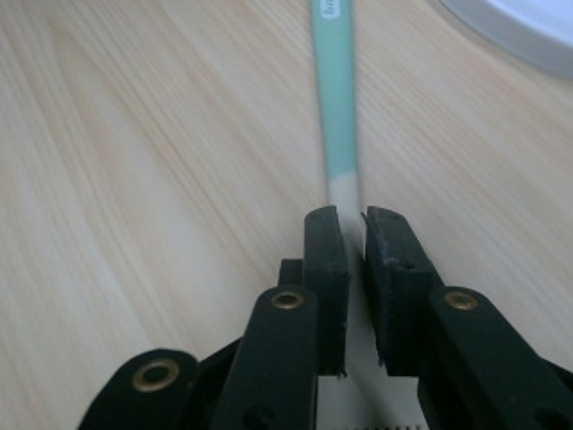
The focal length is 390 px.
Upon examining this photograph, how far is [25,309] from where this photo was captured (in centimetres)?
12.0

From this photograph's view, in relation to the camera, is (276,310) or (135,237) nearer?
(276,310)

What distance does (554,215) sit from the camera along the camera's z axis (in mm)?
112

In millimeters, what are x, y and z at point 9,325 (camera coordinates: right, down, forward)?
(-80, 32, 119)

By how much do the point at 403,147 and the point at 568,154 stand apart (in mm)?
53

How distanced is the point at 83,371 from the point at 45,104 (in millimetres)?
95

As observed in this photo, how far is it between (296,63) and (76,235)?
94 millimetres

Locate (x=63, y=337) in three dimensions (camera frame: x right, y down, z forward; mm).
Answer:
(-63, 35, 116)

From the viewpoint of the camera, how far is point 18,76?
0.152m

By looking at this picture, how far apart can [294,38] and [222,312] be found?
0.102 m

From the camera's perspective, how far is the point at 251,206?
124mm

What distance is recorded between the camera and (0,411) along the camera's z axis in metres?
0.111

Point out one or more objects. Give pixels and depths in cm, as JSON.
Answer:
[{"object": "handle", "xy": [335, 108], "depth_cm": 13.2}]

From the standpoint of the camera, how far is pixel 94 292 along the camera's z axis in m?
0.120

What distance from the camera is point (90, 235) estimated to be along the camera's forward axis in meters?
0.126

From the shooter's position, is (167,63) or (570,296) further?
(167,63)

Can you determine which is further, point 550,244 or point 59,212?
point 59,212

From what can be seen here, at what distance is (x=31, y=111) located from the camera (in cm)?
14.6
